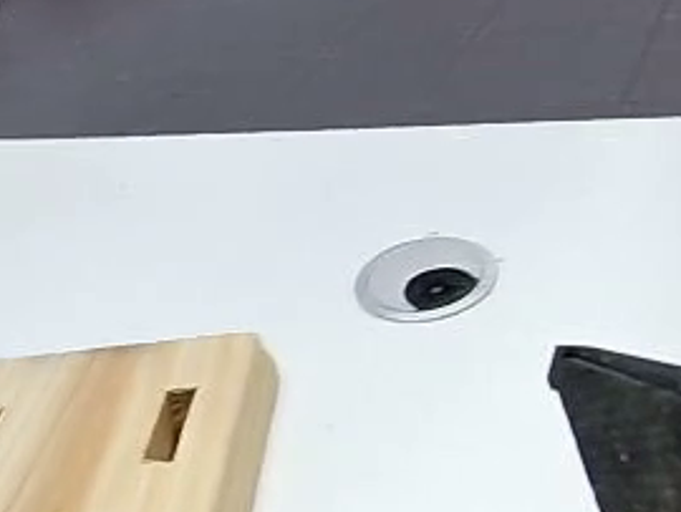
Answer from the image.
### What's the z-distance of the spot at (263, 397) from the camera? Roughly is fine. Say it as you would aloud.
twenty-nine centimetres

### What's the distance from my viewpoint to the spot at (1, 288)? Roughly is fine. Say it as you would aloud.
forty-three centimetres

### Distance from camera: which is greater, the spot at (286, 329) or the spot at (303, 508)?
the spot at (286, 329)

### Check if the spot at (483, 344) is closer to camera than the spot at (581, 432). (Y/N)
N

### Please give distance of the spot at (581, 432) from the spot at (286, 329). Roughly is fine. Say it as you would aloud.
twenty-five centimetres

